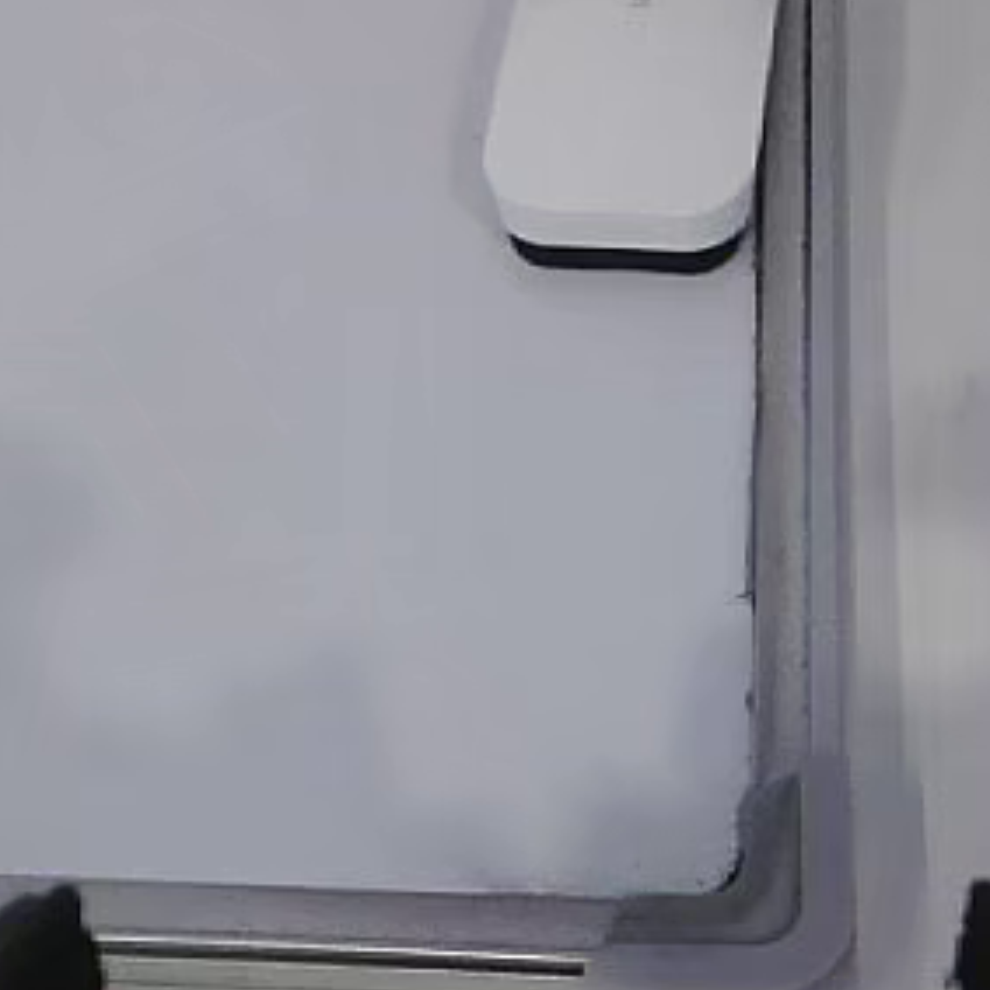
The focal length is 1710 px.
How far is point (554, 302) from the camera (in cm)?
38.6
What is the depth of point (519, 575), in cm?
34.9
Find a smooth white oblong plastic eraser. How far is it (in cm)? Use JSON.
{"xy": [634, 78], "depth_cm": 39.5}
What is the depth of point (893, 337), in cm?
36.9
